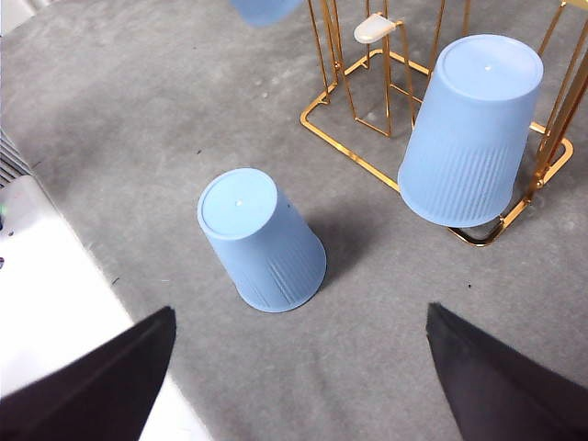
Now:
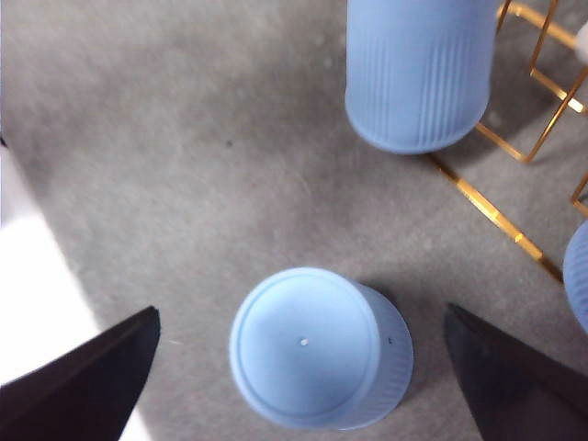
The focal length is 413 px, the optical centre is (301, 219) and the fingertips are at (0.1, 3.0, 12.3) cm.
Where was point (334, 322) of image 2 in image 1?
[255, 191]
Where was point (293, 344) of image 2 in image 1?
[233, 205]
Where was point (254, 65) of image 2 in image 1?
[215, 101]
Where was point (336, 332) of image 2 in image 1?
[256, 195]
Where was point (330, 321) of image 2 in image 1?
[252, 191]
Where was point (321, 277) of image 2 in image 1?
[249, 174]
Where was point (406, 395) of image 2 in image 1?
[323, 282]
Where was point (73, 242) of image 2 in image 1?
[86, 227]
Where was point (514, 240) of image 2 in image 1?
[386, 183]
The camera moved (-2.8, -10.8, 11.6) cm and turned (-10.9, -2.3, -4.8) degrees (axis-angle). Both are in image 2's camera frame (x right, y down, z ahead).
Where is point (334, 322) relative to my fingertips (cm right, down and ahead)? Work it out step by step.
Match in image 1: (255, 191)
Lens distortion: small
Without the rotation = (255, 191) rotated by (10.9, 2.3, 4.8) degrees = (276, 107)
Parallax in y = 107 − 322 = -215 px
Pixels from centre = 107 − 219 = -112 px
Depth = (focal length × move down − pixels from centre × move ahead) / parallax = (413 × (-10.8) − (-112) × 11.6) / (-215) = (-4460.4 − (-1299.2)) / (-215) = -3161.2 / (-215) = 14.7 cm
Right of the camera = (x − centre x) × depth / focal length = (334 − 301) × 14.7 / 413 = 1.2 cm
Down from the camera = (y − centre y) × depth / focal length = (322 − 219) × 14.7 / 413 = 3.7 cm
From the fingertips = (right, down, depth) − fingertips = (1.2, 3.7, 14.7) − (0.1, 3.0, 12.3) = (1.1, 0.7, 2.4) cm
Between the fingers? no
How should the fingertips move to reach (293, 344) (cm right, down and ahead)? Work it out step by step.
Match in image 1: (233, 205)
Lens distortion: small
Without the rotation = (233, 205) rotated by (10.9, 2.3, 4.8) degrees = (253, 120)
Parallax in y = 120 − 344 = -224 px
Pixels from centre = 120 − 219 = -99 px
Depth = (focal length × move down − pixels from centre × move ahead) / parallax = (413 × (-10.8) − (-99) × 11.6) / (-224) = (-4460.4 − (-1148.4)) / (-224) = -3312 / (-224) = 14.8 cm
Right of the camera = (x − centre x) × depth / focal length = (293 − 301) × 14.8 / 413 = -0.3 cm
Down from the camera = (y − centre y) × depth / focal length = (344 − 219) × 14.8 / 413 = 4.5 cm
From the fingertips = (right, down, depth) − fingertips = (-0.3, 4.5, 14.8) − (0.1, 3.0, 12.3) = (-0.4, 1.5, 2.5) cm
Between the fingers? no
